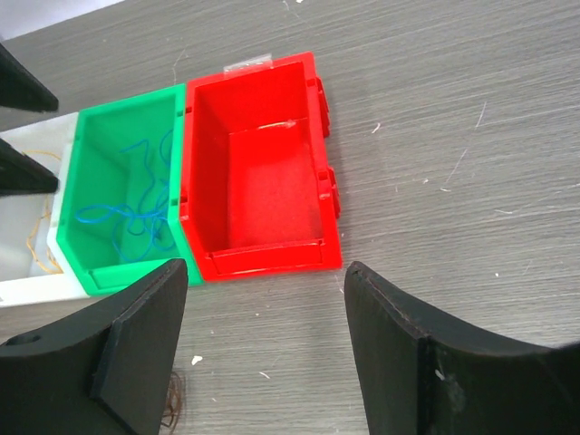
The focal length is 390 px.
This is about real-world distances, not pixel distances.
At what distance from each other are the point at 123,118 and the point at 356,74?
243mm

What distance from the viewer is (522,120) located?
1.152 feet

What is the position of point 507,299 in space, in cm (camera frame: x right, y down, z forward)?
(16.4, 6.2, 30.2)

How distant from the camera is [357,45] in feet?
1.401

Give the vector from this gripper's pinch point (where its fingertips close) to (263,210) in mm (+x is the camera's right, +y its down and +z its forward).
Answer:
(-16, -26, 231)

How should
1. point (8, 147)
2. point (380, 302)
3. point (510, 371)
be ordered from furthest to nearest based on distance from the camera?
point (8, 147) → point (380, 302) → point (510, 371)

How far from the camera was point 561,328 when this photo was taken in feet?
0.941

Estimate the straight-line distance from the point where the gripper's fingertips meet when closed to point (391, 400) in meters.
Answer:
0.069

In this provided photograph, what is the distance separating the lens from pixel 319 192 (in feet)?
0.940

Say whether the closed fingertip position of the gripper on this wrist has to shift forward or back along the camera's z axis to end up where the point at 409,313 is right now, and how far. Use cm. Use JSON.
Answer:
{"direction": "back", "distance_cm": 5.5}

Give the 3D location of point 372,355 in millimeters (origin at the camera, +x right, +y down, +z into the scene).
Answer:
(23, 39, 111)

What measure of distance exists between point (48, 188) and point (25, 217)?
229mm

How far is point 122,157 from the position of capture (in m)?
0.431

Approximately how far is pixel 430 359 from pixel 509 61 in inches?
15.44

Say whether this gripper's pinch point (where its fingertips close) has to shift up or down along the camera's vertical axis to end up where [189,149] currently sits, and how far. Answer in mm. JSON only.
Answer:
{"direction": "up", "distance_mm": 77}

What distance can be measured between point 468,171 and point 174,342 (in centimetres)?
30.1

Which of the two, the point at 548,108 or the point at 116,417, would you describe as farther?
the point at 548,108

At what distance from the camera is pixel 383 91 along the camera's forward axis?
1.305 feet

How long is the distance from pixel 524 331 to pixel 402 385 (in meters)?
0.256

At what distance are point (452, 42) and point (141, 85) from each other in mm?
363

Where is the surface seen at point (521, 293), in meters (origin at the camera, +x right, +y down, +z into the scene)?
(0.174, 0.057, 0.301)

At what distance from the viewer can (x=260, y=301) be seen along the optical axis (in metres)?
0.349

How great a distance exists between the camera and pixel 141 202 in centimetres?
41.9

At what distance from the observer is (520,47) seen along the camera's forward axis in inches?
14.87

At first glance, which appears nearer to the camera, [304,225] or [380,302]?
[380,302]

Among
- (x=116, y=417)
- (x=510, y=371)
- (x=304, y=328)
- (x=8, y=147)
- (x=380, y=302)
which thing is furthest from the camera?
(x=304, y=328)

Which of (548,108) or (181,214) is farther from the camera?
(548,108)
